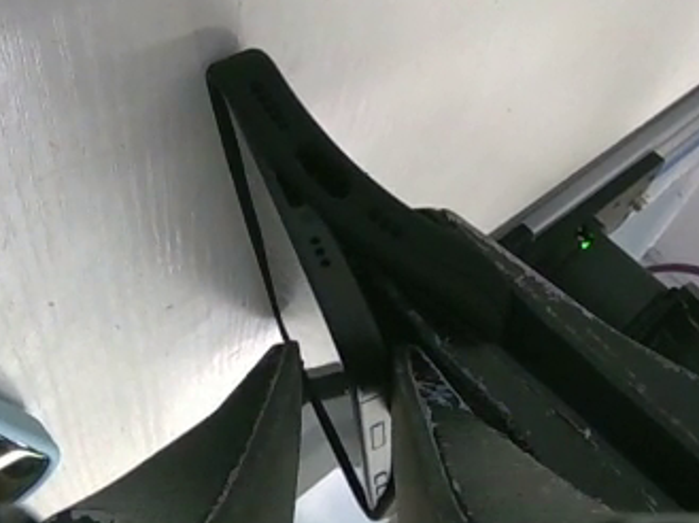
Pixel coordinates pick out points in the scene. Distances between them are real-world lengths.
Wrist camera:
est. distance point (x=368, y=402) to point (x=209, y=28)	73 mm
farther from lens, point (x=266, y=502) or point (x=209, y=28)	point (x=209, y=28)
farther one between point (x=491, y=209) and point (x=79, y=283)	point (x=491, y=209)
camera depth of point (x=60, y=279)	166 mm
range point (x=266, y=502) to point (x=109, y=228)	98 mm
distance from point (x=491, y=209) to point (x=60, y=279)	208 mm
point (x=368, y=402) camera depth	157 mm
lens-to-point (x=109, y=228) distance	164 mm
